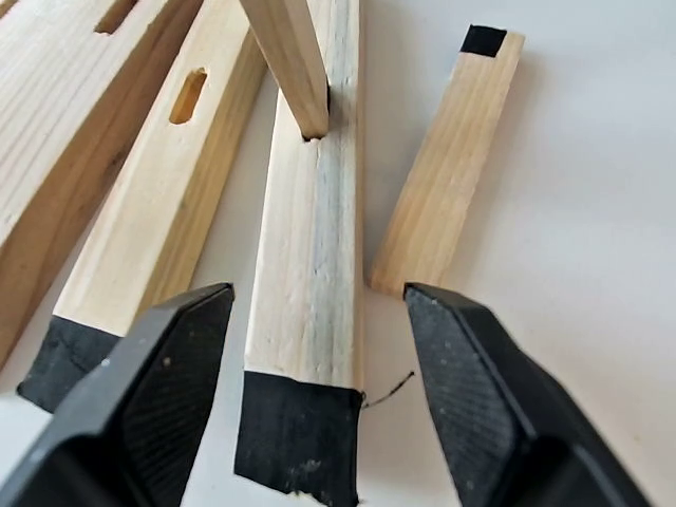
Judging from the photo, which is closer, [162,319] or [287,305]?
[162,319]

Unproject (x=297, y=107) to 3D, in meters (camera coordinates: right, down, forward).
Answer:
(-0.011, -0.054, 0.106)

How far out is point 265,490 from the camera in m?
0.103

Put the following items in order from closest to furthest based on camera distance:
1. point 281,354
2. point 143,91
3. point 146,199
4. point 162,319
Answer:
1. point 162,319
2. point 281,354
3. point 146,199
4. point 143,91

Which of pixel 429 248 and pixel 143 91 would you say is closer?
pixel 429 248

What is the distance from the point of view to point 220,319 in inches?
3.61

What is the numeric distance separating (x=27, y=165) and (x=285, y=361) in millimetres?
138

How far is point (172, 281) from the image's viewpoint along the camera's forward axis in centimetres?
12.1

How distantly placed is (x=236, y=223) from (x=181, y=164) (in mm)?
30

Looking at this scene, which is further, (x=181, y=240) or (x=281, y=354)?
(x=181, y=240)

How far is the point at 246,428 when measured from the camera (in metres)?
0.089

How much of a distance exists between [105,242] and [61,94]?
8.5cm

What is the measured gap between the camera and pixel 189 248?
0.418ft

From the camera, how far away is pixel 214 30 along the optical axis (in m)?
0.151

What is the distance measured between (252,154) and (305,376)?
108 mm

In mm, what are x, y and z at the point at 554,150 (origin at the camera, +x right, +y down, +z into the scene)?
(89, -48, 127)

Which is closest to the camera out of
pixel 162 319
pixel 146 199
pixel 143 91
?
pixel 162 319

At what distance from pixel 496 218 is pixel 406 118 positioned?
0.061m

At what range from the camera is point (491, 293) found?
113 millimetres

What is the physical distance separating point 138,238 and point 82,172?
2.15 inches

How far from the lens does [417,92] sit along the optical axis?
0.490 feet

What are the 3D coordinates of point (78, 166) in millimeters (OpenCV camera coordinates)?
(-108, -46, 138)

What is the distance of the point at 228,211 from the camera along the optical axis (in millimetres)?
142
